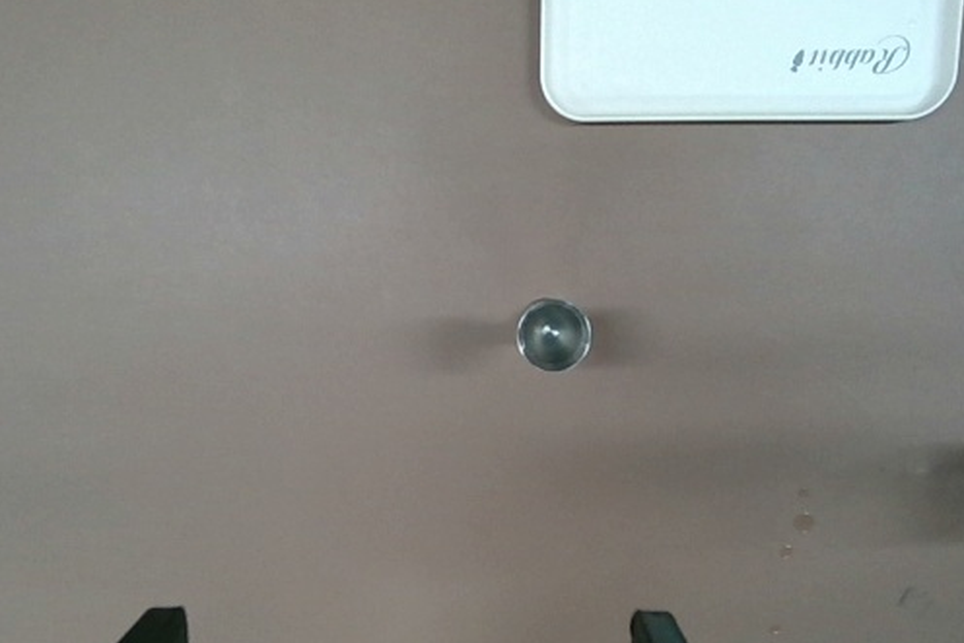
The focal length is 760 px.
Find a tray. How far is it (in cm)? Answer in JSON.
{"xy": [751, 41], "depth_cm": 56.4}
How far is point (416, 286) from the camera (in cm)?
60.3
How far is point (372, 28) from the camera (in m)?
0.57
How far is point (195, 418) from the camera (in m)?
0.62
